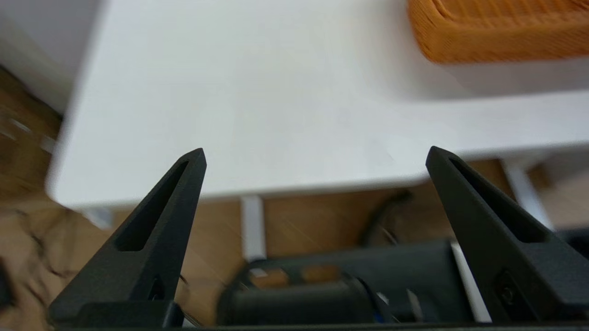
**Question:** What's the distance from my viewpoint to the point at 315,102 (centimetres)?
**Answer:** 36.2 cm.

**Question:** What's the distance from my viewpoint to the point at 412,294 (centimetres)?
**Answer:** 27.7 cm.

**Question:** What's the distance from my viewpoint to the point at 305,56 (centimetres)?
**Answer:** 39.5 cm.

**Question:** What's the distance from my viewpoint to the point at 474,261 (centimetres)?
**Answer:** 9.2 cm.

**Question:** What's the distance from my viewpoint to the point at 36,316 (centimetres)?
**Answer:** 91.7 cm.

